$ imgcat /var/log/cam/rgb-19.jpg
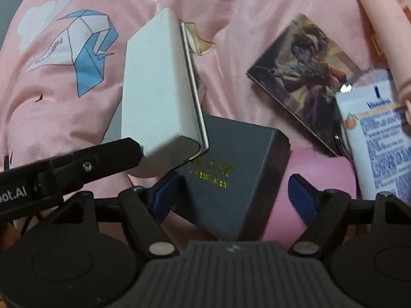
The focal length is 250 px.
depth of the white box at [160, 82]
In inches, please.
6.7 in
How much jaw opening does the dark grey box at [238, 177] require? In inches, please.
2.4 in
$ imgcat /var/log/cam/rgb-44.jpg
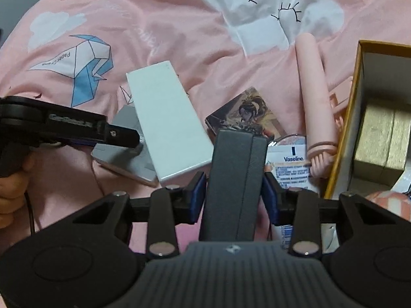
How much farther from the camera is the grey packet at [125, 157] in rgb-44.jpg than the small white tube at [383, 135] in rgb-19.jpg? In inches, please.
3.5 in
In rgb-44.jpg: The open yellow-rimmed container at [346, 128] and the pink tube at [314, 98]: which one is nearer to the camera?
The open yellow-rimmed container
